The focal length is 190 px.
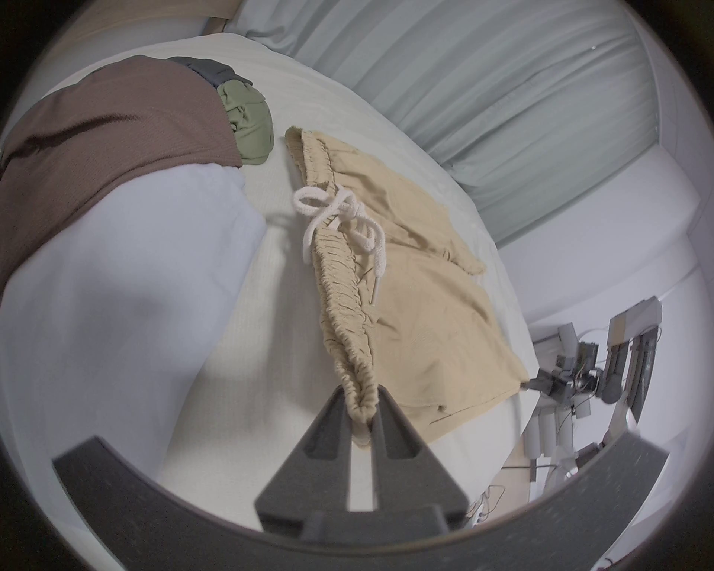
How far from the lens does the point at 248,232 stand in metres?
0.129

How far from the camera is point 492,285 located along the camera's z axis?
0.525 m

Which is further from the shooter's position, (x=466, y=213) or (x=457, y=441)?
(x=466, y=213)

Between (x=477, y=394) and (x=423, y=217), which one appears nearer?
(x=477, y=394)

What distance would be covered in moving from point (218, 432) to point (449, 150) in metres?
1.509

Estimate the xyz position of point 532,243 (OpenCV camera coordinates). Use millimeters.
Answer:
(1776, -433, 1500)

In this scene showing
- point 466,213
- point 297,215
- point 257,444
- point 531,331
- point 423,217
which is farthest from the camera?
point 531,331

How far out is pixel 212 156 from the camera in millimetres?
109

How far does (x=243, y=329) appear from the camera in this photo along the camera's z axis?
0.113 meters

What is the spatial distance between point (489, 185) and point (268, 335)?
5.785ft

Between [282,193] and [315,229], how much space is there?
89 millimetres

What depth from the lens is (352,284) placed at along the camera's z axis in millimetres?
124

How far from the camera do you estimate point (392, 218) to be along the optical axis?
24.2 cm

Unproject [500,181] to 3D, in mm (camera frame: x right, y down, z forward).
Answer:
(1118, -815, 1167)

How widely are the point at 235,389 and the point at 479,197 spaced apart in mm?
1849

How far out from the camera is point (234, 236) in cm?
11.7

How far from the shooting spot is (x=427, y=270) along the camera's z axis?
0.247m

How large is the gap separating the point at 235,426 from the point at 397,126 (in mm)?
1347

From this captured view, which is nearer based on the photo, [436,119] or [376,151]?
[376,151]

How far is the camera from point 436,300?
0.236m

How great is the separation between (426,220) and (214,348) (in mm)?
328

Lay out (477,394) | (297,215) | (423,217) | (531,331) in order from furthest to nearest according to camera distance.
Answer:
(531,331) > (423,217) > (477,394) > (297,215)

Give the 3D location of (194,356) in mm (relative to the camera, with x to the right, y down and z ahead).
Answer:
(-85, 37, 79)
